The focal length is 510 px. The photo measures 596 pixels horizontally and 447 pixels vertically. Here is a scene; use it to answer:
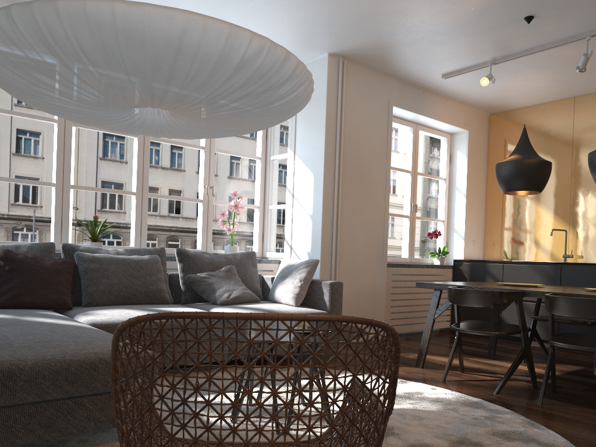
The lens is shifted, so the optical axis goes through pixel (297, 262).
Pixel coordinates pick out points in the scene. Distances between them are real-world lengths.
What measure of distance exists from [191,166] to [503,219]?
1952 inches

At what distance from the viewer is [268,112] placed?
7.57ft

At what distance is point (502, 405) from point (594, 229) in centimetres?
353

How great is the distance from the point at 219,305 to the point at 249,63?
246cm

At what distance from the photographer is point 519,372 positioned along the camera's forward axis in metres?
4.05

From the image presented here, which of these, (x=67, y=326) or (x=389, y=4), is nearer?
(x=67, y=326)

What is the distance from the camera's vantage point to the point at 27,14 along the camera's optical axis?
1.69 meters

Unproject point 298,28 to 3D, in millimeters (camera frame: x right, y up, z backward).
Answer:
(2, 1991, -4381)

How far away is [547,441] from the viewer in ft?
8.01

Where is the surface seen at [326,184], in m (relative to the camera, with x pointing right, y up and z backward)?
(0.28, 0.74, -4.93)

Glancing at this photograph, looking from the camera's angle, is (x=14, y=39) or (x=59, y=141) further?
(x=59, y=141)

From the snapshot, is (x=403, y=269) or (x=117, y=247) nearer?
(x=117, y=247)

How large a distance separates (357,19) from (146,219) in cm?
253

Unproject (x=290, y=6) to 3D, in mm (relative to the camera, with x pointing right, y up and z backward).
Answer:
(-57, 1991, -4010)

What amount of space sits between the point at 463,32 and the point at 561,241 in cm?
286

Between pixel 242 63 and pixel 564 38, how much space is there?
3710 mm

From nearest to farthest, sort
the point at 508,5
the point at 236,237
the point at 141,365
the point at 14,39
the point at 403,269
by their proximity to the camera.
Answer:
the point at 141,365
the point at 14,39
the point at 508,5
the point at 403,269
the point at 236,237

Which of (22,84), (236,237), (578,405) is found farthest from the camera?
(236,237)

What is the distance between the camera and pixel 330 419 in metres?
2.60

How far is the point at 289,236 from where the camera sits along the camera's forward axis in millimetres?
5269

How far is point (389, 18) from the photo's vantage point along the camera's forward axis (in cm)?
415

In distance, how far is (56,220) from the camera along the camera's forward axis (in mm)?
4291

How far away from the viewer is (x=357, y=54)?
16.0ft
